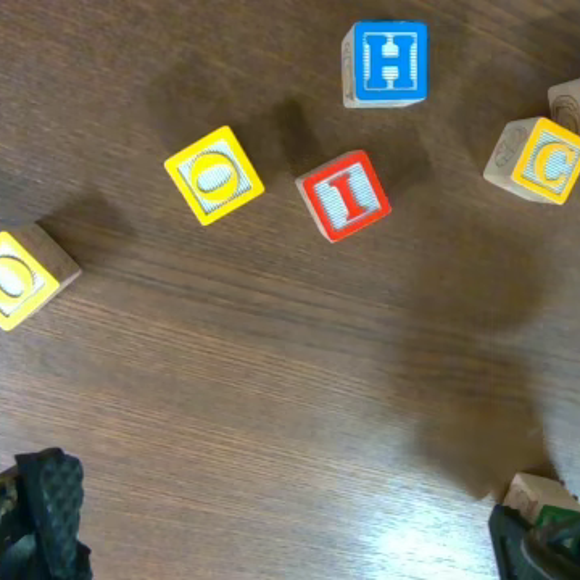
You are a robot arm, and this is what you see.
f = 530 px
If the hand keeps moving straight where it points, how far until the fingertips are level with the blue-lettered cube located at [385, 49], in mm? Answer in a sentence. The fingertips would draw even with the blue-lettered cube located at [385, 49] after a forward move of 160 mm.
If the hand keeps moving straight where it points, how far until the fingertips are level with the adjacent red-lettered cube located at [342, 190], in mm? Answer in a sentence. The fingertips would draw even with the adjacent red-lettered cube located at [342, 190] after a forward move of 145 mm.
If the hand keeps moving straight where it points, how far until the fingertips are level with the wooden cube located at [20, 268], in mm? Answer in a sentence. The fingertips would draw even with the wooden cube located at [20, 268] after a forward move of 120 mm.
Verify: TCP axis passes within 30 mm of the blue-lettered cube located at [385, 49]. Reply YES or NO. NO.
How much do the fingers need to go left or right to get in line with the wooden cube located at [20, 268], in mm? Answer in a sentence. Lining my fingers up with the wooden cube located at [20, 268] takes a sideways move of 127 mm to the left.
